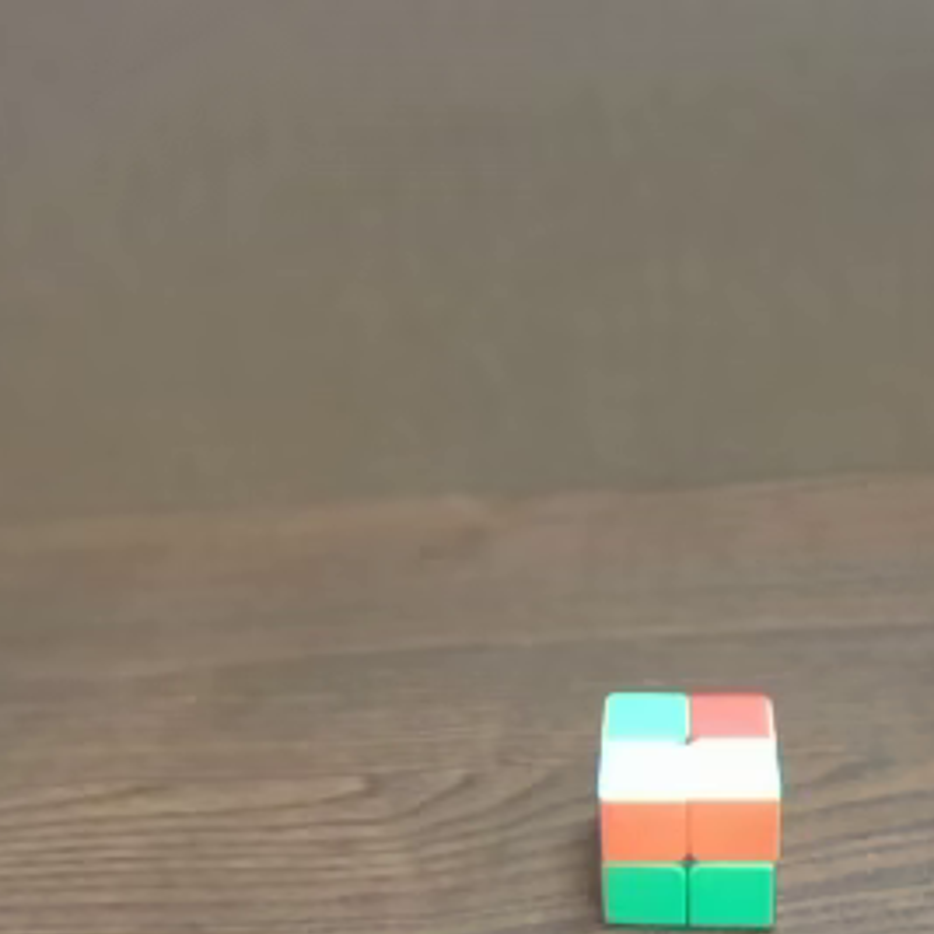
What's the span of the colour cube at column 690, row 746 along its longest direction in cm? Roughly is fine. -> Around 7 centimeters long.
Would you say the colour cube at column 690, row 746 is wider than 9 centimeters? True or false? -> False
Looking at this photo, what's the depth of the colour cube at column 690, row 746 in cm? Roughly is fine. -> The colour cube at column 690, row 746 sits about 32 centimeters away.
